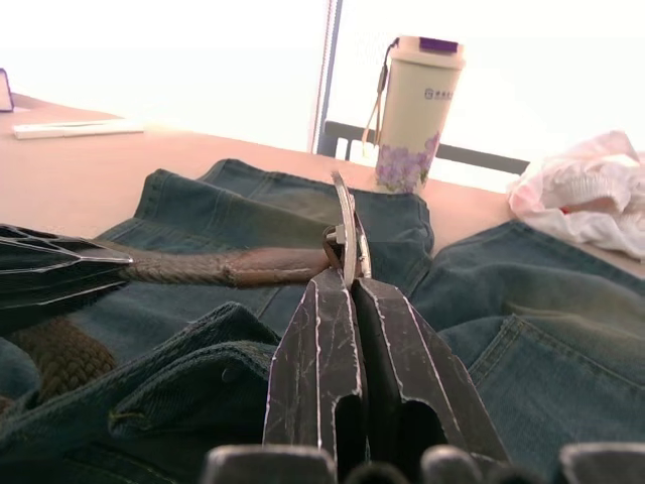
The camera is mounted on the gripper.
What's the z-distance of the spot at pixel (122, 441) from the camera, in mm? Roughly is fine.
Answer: about 135 millimeters
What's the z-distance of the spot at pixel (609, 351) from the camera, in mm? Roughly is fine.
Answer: about 252 millimeters
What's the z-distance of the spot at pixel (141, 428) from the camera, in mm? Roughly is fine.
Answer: about 126 millimeters
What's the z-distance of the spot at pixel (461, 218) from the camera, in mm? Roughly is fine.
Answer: about 465 millimeters
